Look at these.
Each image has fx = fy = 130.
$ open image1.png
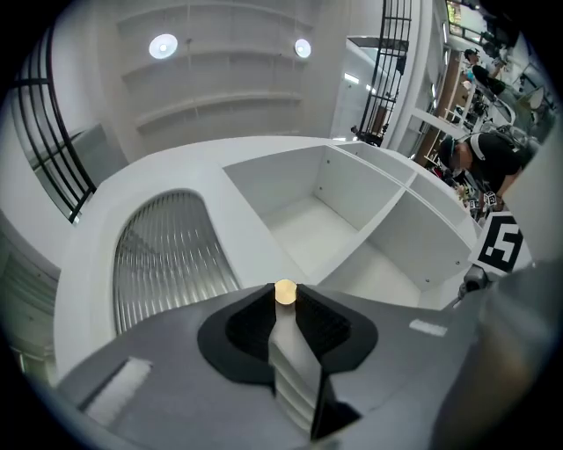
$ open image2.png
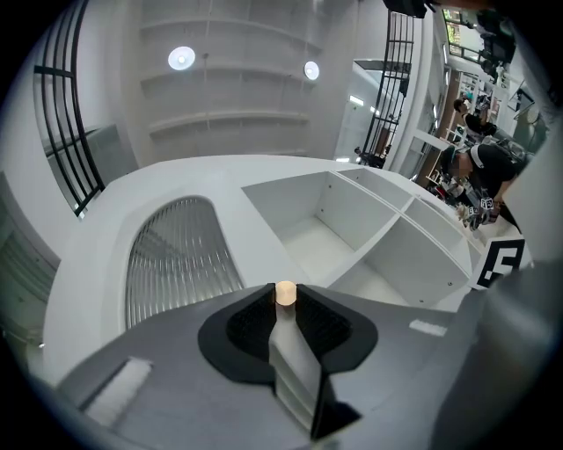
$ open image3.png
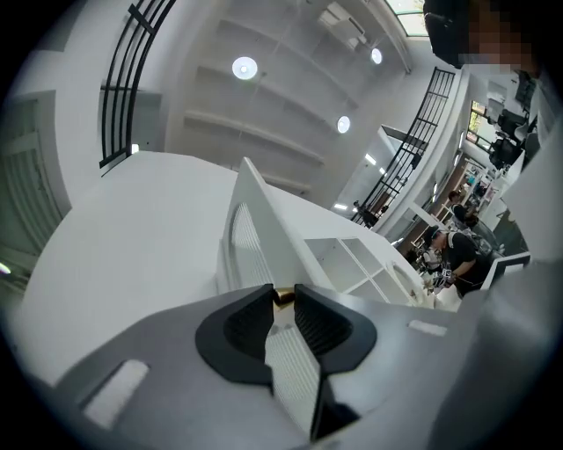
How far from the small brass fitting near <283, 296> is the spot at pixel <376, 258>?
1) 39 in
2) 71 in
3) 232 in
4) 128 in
1) 39 in
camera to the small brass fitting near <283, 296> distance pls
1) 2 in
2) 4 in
2) 4 in
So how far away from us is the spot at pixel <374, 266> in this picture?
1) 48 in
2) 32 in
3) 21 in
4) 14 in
2) 32 in
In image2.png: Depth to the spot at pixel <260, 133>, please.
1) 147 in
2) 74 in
1) 147 in
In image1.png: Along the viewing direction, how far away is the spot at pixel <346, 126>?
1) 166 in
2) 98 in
1) 166 in
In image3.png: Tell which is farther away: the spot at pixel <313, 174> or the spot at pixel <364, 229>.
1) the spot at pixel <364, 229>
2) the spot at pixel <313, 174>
2) the spot at pixel <313, 174>
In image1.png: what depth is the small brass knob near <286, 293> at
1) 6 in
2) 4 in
2) 4 in
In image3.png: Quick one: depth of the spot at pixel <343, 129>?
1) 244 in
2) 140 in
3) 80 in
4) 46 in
2) 140 in
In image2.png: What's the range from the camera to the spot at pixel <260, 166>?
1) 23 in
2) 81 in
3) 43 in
3) 43 in
